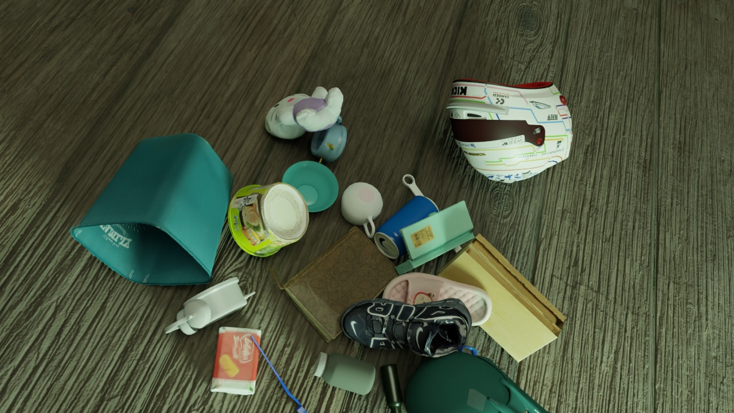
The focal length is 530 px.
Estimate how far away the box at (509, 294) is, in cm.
109.9
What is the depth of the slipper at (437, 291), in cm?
106.4
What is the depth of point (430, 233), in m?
1.075
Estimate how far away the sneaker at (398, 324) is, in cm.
96.3
